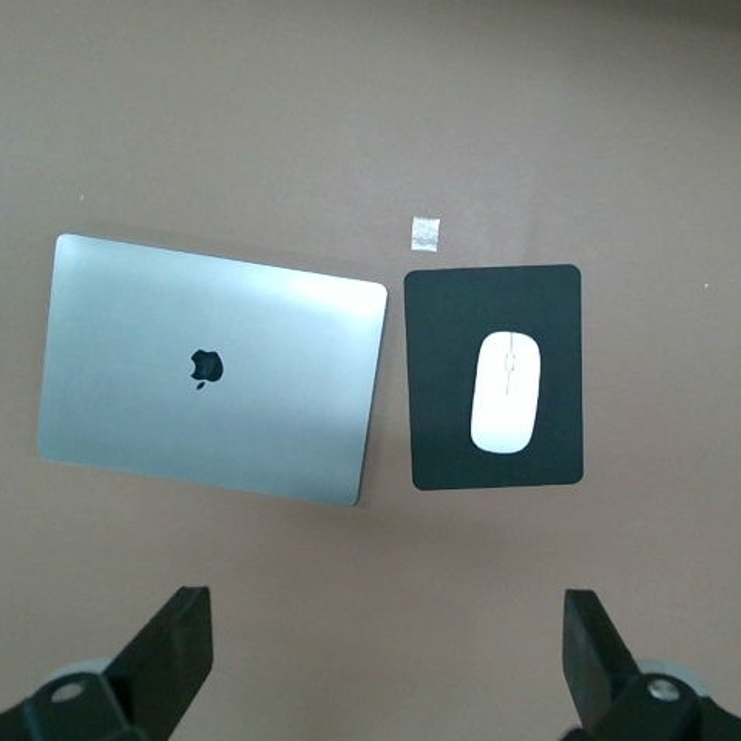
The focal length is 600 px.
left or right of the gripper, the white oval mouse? right
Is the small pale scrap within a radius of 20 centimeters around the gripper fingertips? no
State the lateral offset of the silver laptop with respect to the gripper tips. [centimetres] left 18.3
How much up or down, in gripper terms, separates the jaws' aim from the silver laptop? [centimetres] up 3.4
